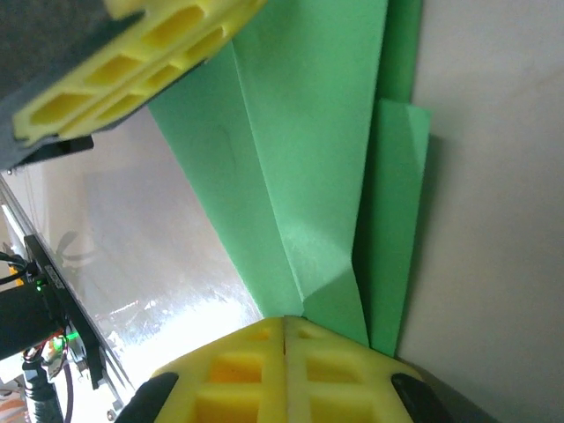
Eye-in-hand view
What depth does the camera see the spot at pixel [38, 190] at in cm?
31.8 centimeters
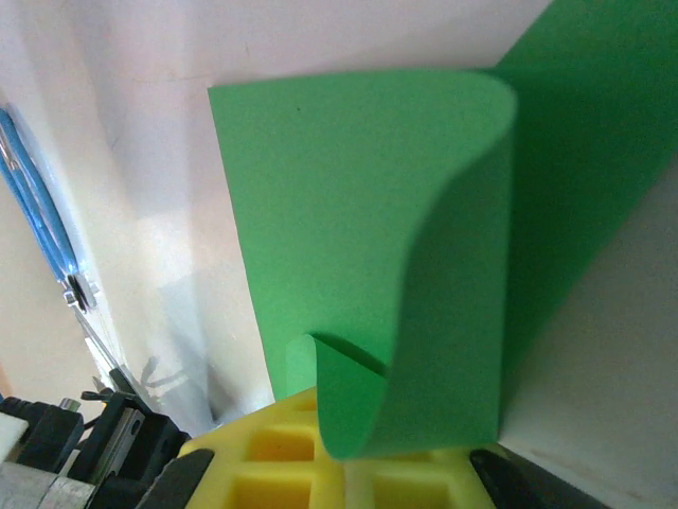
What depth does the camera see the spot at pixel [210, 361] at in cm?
17.0 centimeters
